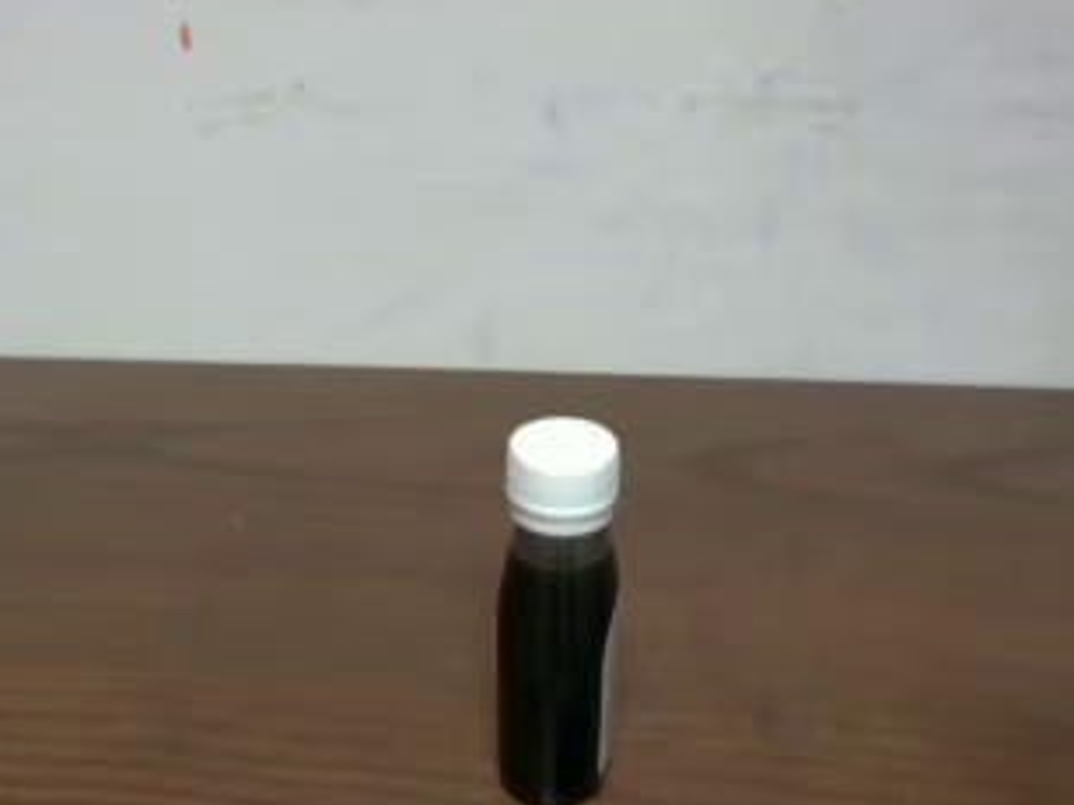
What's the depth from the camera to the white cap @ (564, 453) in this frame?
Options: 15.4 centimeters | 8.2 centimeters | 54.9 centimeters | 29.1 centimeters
29.1 centimeters
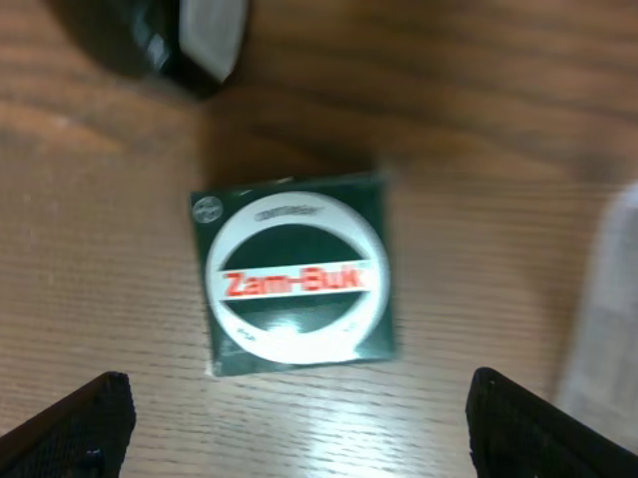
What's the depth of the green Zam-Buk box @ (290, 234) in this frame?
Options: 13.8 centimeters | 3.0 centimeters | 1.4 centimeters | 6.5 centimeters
13.8 centimeters
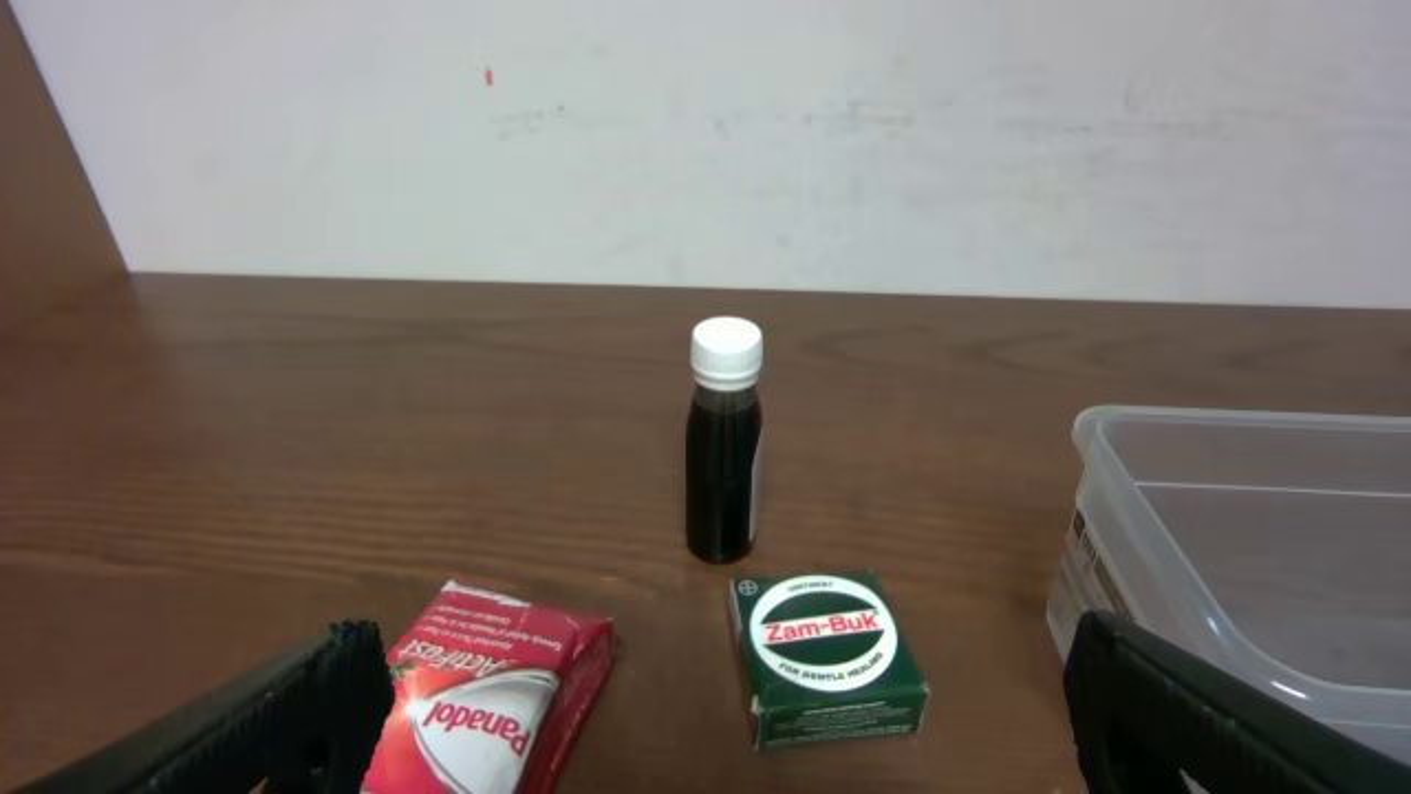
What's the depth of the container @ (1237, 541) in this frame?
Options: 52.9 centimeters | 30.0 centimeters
30.0 centimeters
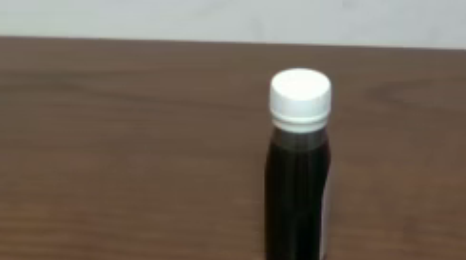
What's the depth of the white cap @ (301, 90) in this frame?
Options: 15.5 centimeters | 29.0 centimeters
29.0 centimeters
